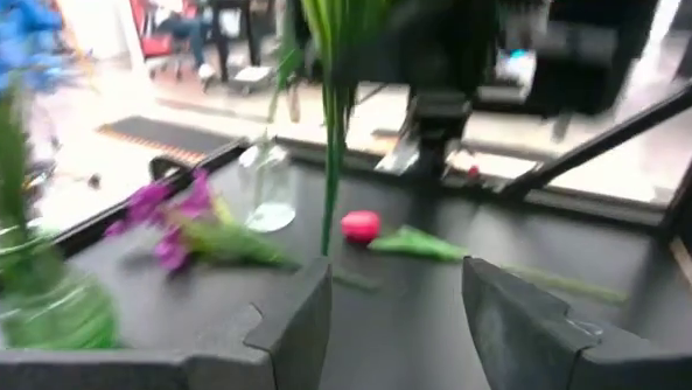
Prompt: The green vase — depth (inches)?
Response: 11.5

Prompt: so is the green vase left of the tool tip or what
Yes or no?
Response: Yes

